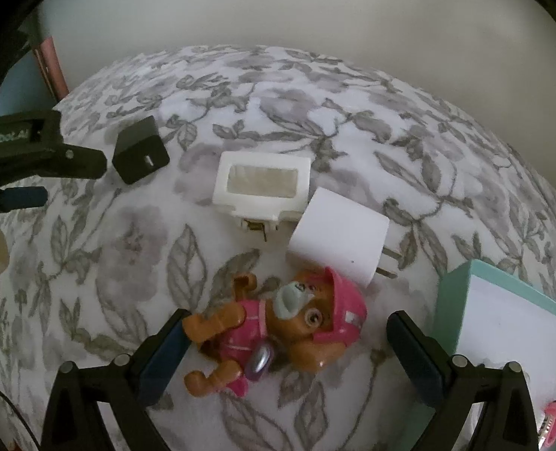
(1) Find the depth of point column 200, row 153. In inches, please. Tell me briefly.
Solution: The estimated depth of point column 200, row 153 from the camera is 6.7in.
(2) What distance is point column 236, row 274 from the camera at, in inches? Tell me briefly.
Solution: The camera sees point column 236, row 274 at a depth of 4.7in.
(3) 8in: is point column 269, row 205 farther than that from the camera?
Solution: no
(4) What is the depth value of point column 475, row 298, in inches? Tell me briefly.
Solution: Point column 475, row 298 appears at a camera distance of 4.1in.
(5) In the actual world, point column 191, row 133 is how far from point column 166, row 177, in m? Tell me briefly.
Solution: From point column 191, row 133 to point column 166, row 177 it is 0.053m.
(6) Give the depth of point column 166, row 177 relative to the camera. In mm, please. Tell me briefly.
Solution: Point column 166, row 177 has a depth from the camera of 158mm.
